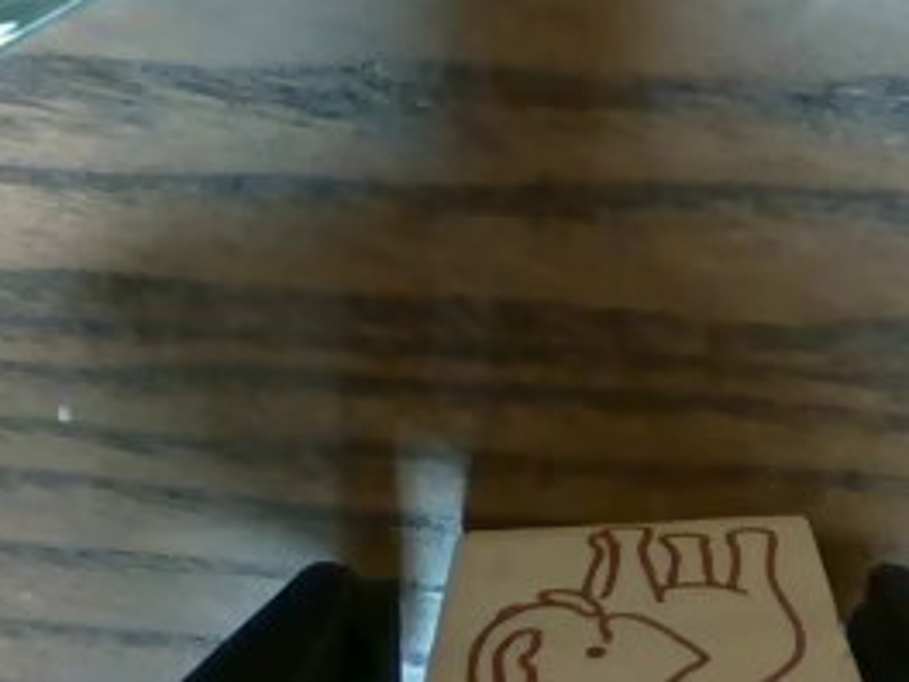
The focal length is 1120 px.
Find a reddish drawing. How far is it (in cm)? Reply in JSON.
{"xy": [676, 628], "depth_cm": 8.1}
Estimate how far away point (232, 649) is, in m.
0.076
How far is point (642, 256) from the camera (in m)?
0.091
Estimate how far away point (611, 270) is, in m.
0.092
